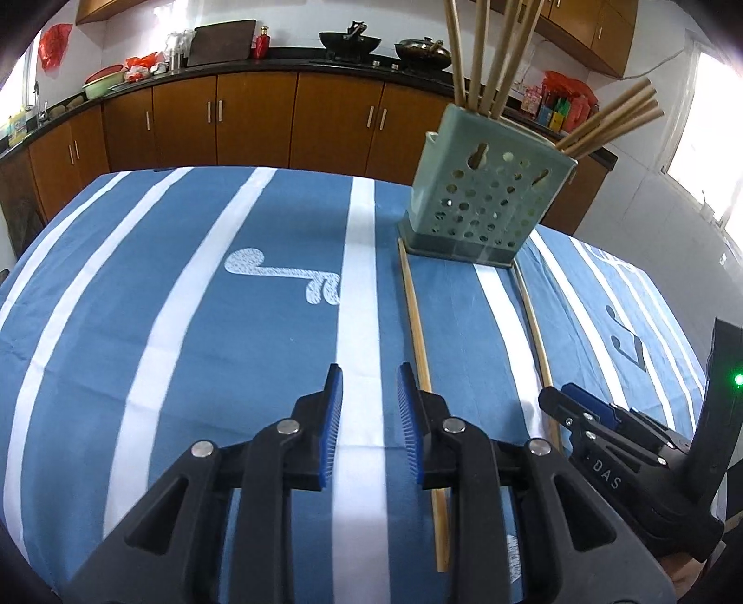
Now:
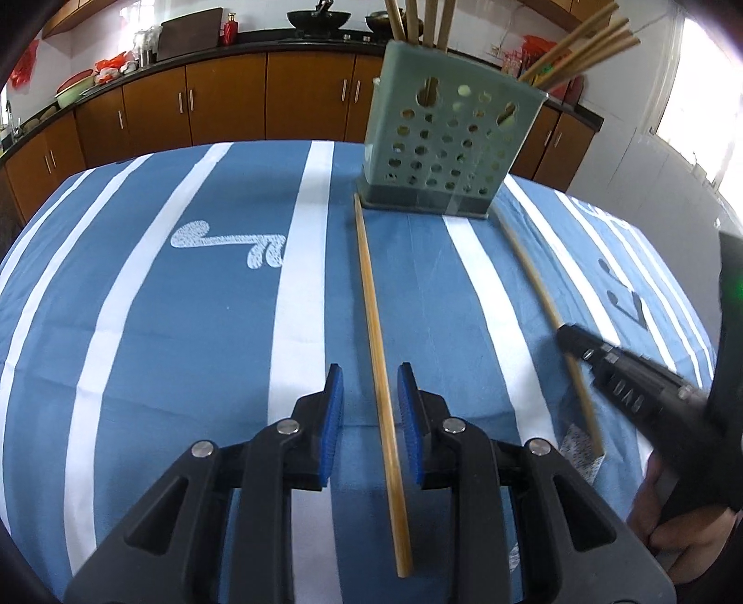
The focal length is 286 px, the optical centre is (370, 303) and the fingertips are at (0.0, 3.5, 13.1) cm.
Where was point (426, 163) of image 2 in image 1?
[466, 217]
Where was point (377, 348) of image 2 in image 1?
[425, 384]
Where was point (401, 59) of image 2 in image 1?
[459, 124]
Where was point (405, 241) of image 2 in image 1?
[444, 287]
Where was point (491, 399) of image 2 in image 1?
[513, 430]
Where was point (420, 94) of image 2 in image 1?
[471, 158]
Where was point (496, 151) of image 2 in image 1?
[527, 210]
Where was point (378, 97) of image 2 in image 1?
[431, 154]
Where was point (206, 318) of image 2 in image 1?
[271, 347]
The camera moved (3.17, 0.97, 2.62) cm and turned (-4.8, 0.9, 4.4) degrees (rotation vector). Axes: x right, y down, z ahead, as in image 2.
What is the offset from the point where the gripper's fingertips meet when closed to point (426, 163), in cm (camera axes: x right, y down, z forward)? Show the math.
Same point in image 1: (466, 217)
Lens distortion: too large to triangulate
Depth ~ 21.0 cm
Right of the camera ~ 4.5 cm
Down from the camera ~ -11.4 cm
Offset = (right, down, depth) - fingertips = (4.5, -11.4, 21.0) - (0.0, 3.5, 13.1) = (4.5, -14.9, 7.9) cm
Would the fingertips close on that exact spot? no
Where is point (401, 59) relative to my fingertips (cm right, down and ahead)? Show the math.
Same point in image 1: (459, 124)
Lens distortion: too large to triangulate
Depth ~ 13.4 cm
Right of the camera ~ 2.0 cm
Down from the camera ~ -15.8 cm
Offset = (right, down, depth) - fingertips = (2.0, -15.8, 13.4) - (0.0, 3.5, 13.1) = (2.0, -19.3, 0.3) cm
Would the fingertips close on that exact spot? no
